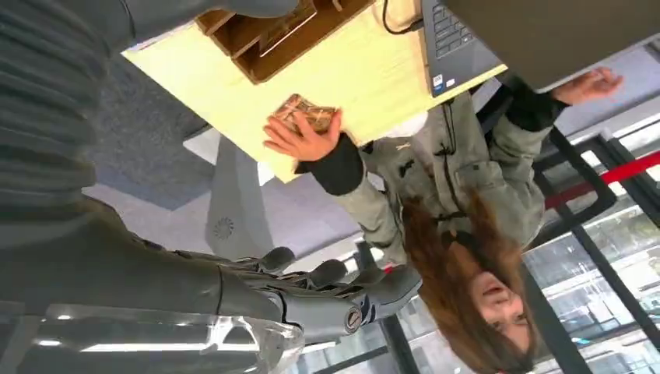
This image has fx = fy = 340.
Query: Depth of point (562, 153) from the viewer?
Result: 924 mm
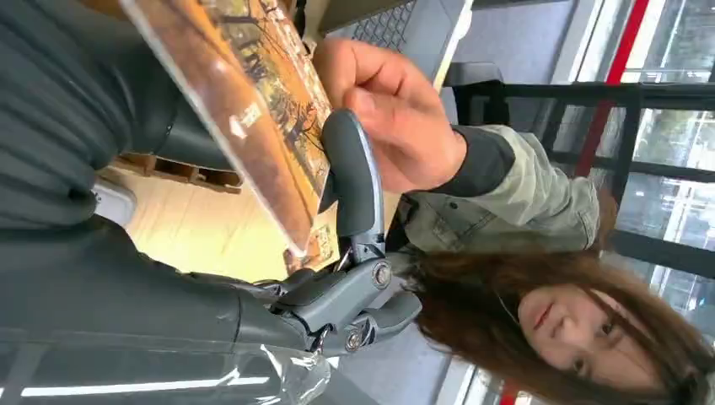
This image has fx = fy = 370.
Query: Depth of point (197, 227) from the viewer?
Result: 387 mm
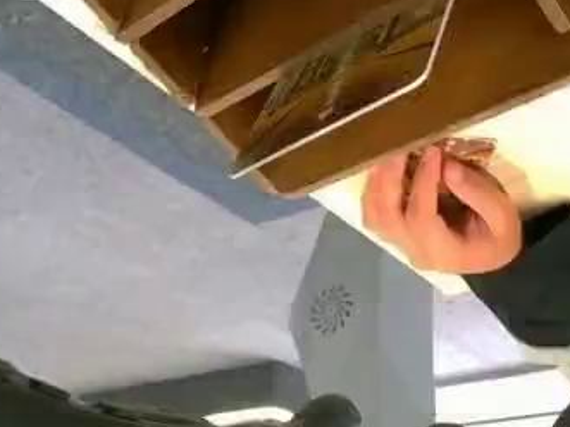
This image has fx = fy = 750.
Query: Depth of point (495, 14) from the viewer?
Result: 180 mm
